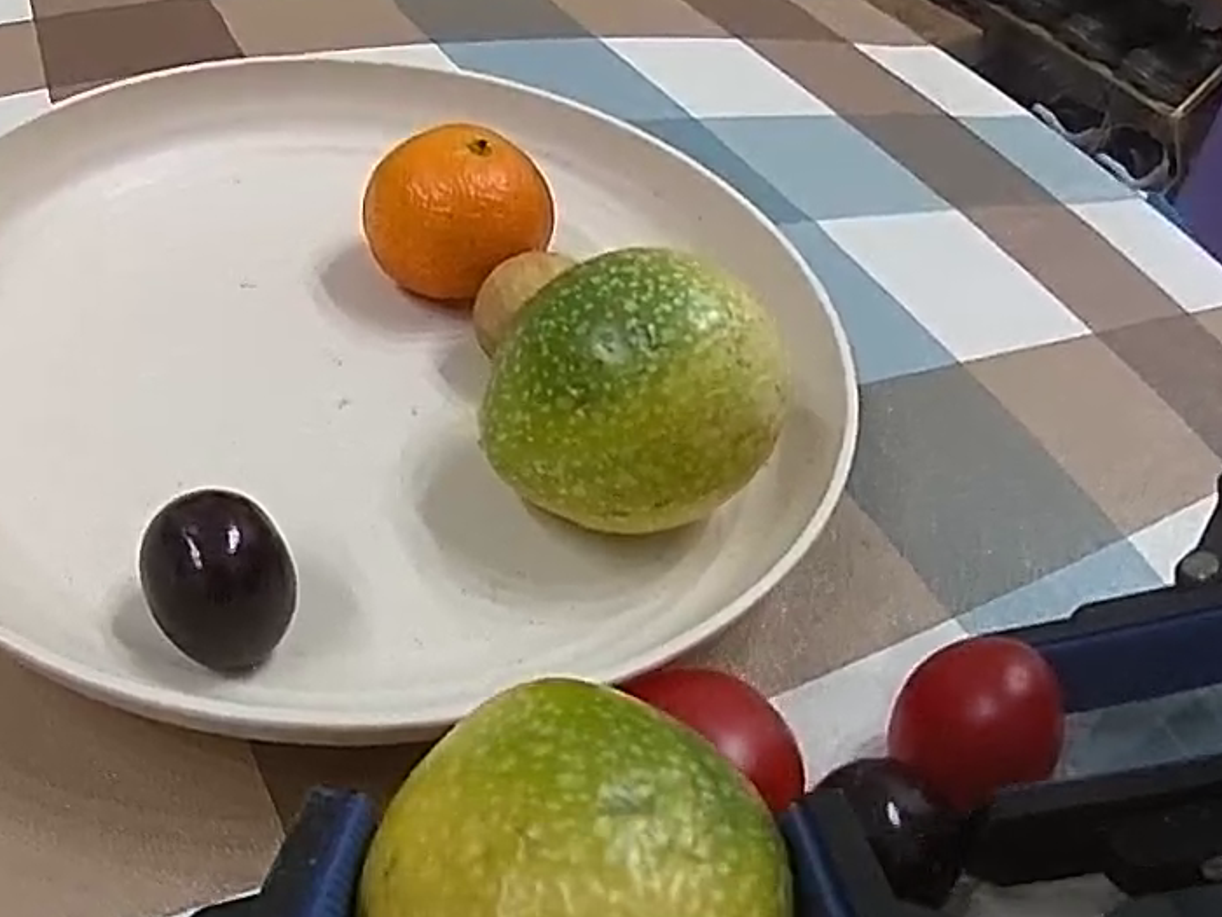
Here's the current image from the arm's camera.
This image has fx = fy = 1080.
If a ripple spread out evenly in all directions from the camera, which object would it pass first, the big yellow-green fruit at (571, 909) or the red fruit at (978, 711)?
[A] the big yellow-green fruit
[B] the red fruit
[A]
In a mirror-image copy of this picture, where would the red fruit at (978, 711) be relative to the large yellow-green fruit at (639, 388): left or right?
[A] right
[B] left
[B]
If someone behind the camera can't find the red fruit at (978, 711), should I say check to the left or right of the big yellow-green fruit at (571, 909)?
[A] right
[B] left
[A]
First claim: the red fruit at (978, 711) is not nearer the camera than the big yellow-green fruit at (571, 909). Second claim: the big yellow-green fruit at (571, 909) is not nearer the camera than the red fruit at (978, 711). Which is mistaken, the second claim or the first claim?
[A] the second claim
[B] the first claim
[A]
Using screen coordinates where y increases downward, is the dy needed to move a cursor from the large yellow-green fruit at (639, 388) to the big yellow-green fruit at (571, 909) positive or negative?
[A] positive
[B] negative
[A]
